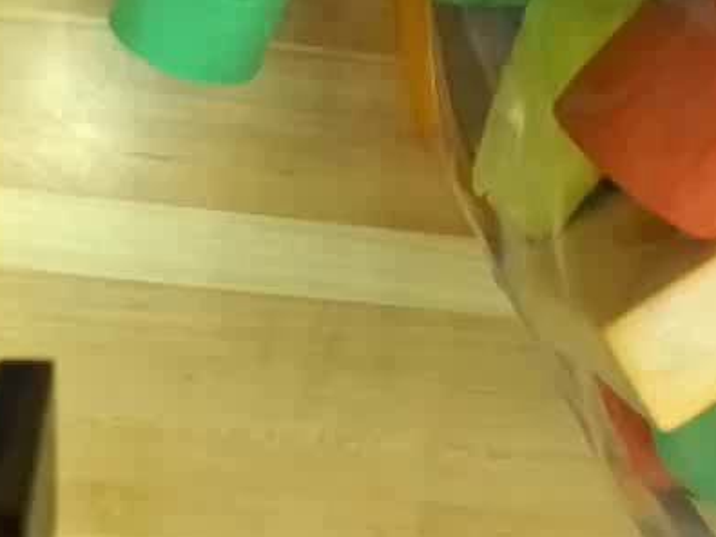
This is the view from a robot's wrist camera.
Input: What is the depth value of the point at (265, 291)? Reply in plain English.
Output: From the viewpoint of this photo, the point at (265, 291) is 0.379 m away.
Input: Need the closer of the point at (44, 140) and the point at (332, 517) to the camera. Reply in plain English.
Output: Between the point at (44, 140) and the point at (332, 517), the one that comes first in depth is the point at (44, 140).
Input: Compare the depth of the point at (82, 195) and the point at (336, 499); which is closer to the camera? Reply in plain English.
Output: Between the point at (82, 195) and the point at (336, 499), the lens is nearest to the point at (82, 195).
